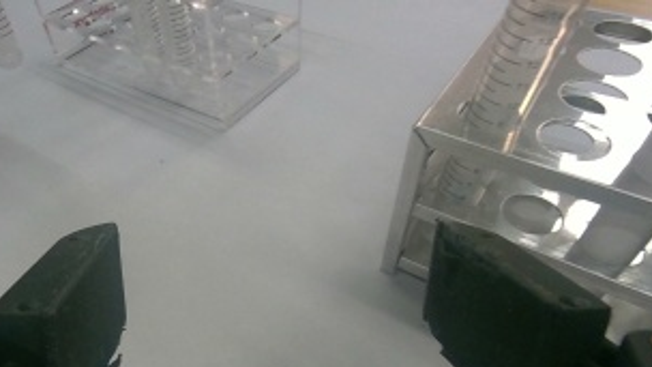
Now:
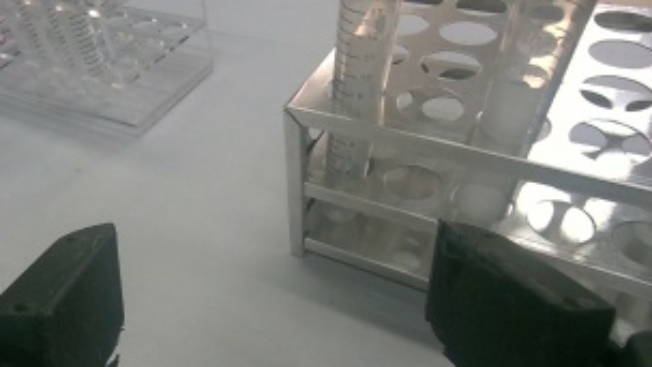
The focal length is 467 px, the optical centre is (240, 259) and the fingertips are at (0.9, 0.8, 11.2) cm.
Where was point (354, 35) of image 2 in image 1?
[512, 62]
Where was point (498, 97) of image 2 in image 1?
out of view
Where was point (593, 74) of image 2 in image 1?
out of view
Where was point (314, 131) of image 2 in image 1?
[432, 152]
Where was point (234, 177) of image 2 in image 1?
[321, 183]
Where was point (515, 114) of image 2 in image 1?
out of view
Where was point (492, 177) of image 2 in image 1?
[629, 219]
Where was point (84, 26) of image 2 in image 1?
[183, 16]
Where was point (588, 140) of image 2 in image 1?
out of view
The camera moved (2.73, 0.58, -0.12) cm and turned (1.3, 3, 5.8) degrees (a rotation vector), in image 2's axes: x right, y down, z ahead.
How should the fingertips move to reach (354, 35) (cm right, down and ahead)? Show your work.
Match in image 1: (512, 62)
Lens distortion: small
Without the rotation = (512, 62) rotated by (-1.3, -3, -5.8) degrees = (458, 55)
Shift in x = 458 - 354 = 104 px
Pixels from centre = 458 - 240 = 218 px
Depth = (focal length · move right - pixels from centre · move ahead) / shift = (467 · 2.73 - 218 · (-0.12)) / 104 = (1274.91 - (-26.16)) / 104 = 1301.07 / 104 = 12.5 cm
Right of the camera = (x - centre x) · depth / focal length = (354 - 240) · 12.5 / 467 = 3.1 cm
Down from the camera = (y - centre y) · depth / focal length = (35 - 259) · 12.5 / 467 = -6.0 cm
From the fingertips = (right, down, depth) - fingertips = (3.1, -6.0, 12.5) - (0.9, 0.8, 11.2) = (2.2, -6.8, 1.3) cm
If I closed now, would that point be between the fingertips? no
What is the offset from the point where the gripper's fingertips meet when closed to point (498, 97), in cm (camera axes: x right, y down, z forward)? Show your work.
Match in image 1: out of view, so can't triangulate
Depth by eye ≈ 12.1 cm
Right of the camera = (x - centre x) · depth / focal length = (498 - 240) · 12.1 / 467 = 6.7 cm
Down from the camera = (y - centre y) · depth / focal length = (97 - 259) · 12.1 / 467 = -4.2 cm
From the fingertips = (right, down, depth) - fingertips = (6.7, -4.2, 12.1) - (0.9, 0.8, 11.2) = (5.8, -5.0, 0.9) cm
If I closed now, would that point be between the fingertips? no
